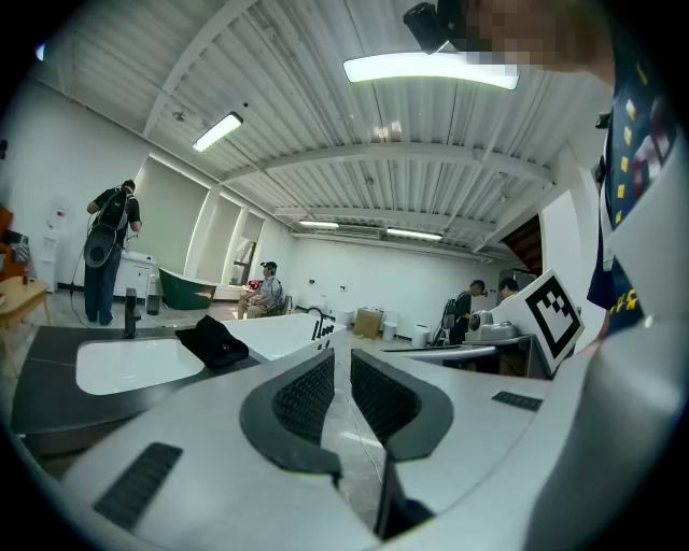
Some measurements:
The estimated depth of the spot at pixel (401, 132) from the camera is 1.5 m.
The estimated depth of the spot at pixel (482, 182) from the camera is 1.7 m.
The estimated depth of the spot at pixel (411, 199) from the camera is 2.8 m.
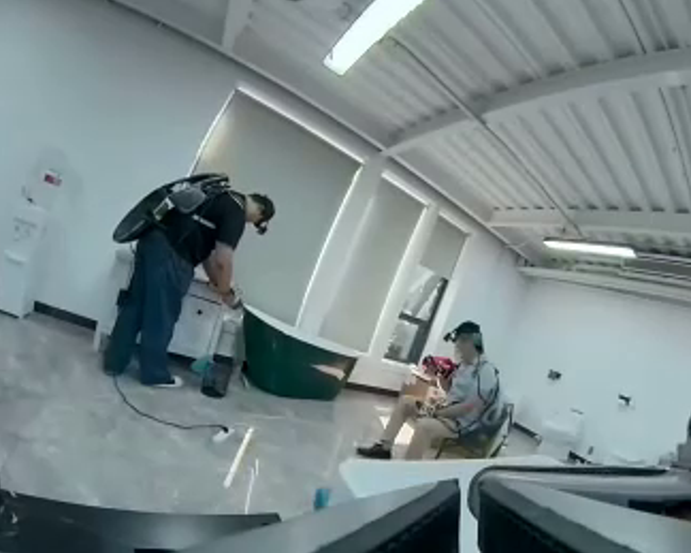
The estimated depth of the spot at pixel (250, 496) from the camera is 1.5 m.
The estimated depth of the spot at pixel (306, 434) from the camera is 2.4 m.
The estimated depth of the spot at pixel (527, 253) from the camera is 4.5 m.
